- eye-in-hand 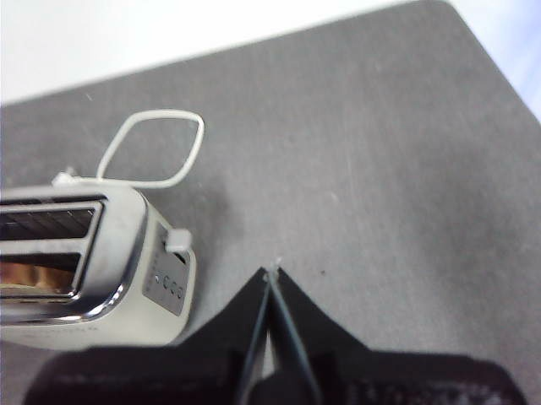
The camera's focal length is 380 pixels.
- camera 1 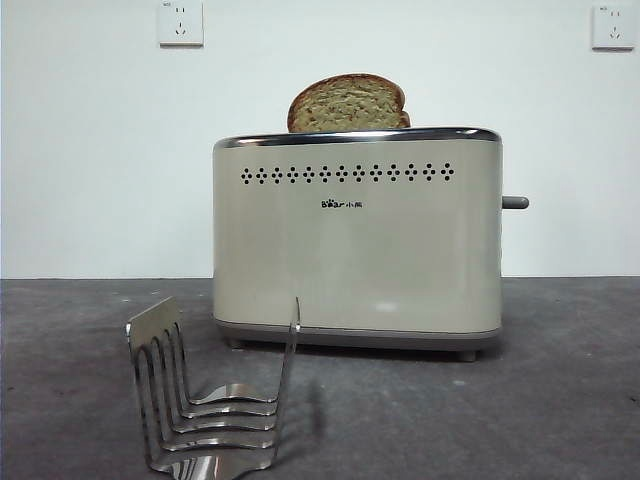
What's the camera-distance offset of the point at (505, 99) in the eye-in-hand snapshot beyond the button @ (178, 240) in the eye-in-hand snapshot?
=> 7.1 inches
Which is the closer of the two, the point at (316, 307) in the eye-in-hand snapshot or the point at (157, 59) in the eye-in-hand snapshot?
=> The point at (316, 307) in the eye-in-hand snapshot
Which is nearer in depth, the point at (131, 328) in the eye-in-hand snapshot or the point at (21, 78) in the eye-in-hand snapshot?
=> The point at (131, 328) in the eye-in-hand snapshot
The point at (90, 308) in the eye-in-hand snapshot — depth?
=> 13.8 inches
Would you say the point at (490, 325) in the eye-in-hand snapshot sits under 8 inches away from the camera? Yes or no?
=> No
